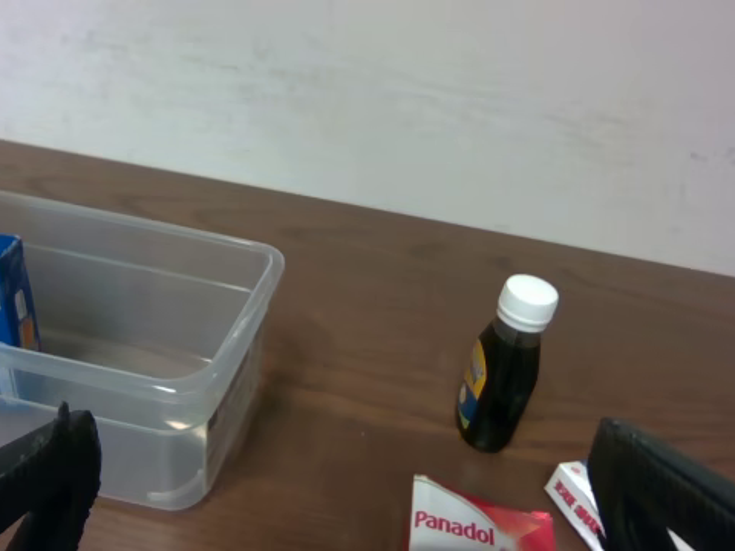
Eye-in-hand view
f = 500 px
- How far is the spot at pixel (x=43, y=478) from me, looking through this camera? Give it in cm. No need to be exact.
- Its depth is about 8 centimetres.
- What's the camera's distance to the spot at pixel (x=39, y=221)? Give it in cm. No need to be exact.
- Roughly 30 centimetres.
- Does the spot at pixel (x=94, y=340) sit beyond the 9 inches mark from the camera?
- Yes.
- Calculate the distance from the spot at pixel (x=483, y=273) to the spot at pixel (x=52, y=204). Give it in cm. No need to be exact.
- They're about 40 centimetres apart.
